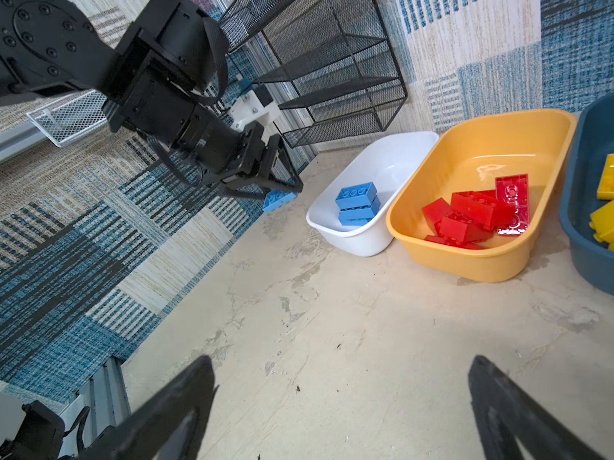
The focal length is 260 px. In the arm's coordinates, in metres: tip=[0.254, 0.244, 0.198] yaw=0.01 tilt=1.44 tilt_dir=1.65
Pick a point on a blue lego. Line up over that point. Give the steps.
Blue lego: pixel (275, 198)
Spot straight below the gripper: below the image
Offset right in the image ~ -0.130 m
Offset up in the image ~ 0.296 m
Image right, in the arm's axes = (cos(yaw), sin(yaw)) = (cos(0.01), sin(0.01)) = (1.000, 0.010)
Image up, in the arm's axes = (-sin(yaw), cos(yaw)) = (-0.010, 1.000)
Move = offset right * image right + offset up * image up = -0.130 * (1.000, 0.010) + 0.296 * (-0.010, 1.000) = (-0.133, 0.295) m
Target = tip + move = (0.254, 0.244) + (-0.133, 0.295) = (0.121, 0.539) m
Distance to move = sqrt((-0.133)**2 + 0.295**2) = 0.324 m
Already lined up (within 0.02 m)? 0.324 >= 0.02, so no
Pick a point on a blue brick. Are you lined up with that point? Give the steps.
Blue brick: pixel (357, 195)
Spot straight below the gripper: below the image
Offset right in the image ~ -0.022 m
Offset up in the image ~ 0.320 m
Image right, in the arm's axes = (cos(yaw), sin(yaw)) = (cos(0.01), sin(0.01)) = (1.000, 0.010)
Image up, in the arm's axes = (-sin(yaw), cos(yaw)) = (-0.010, 1.000)
Move = offset right * image right + offset up * image up = -0.022 * (1.000, 0.010) + 0.320 * (-0.010, 1.000) = (-0.025, 0.320) m
Target = tip + move = (0.254, 0.244) + (-0.025, 0.320) = (0.229, 0.564) m
Distance to move = sqrt((-0.025)**2 + 0.320**2) = 0.321 m
Lined up (within 0.02 m)? 0.321 >= 0.02, so no
